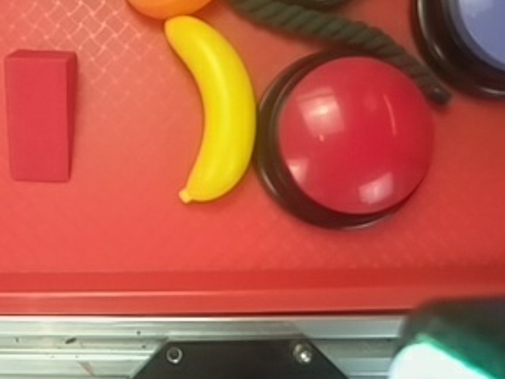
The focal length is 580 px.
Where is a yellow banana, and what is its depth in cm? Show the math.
Position in the image: (220, 107)
Edge pixels: (206, 23), (221, 196)
Apparent size = sqrt((221 - 206)**2 + (196 - 23)**2) = 174 px
Real size ~ 8.2 cm
Distance = focal length * real size / apparent size = 580 * 8.2 / 174 = 27.3 cm
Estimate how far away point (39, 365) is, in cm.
28.1
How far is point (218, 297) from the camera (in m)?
0.279
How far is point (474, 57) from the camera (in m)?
0.276
